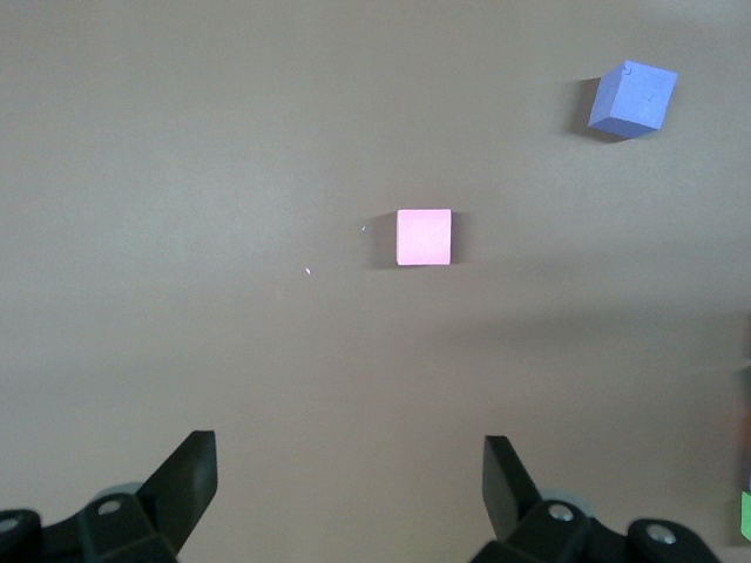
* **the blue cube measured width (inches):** 3.1
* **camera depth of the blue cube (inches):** 19.6
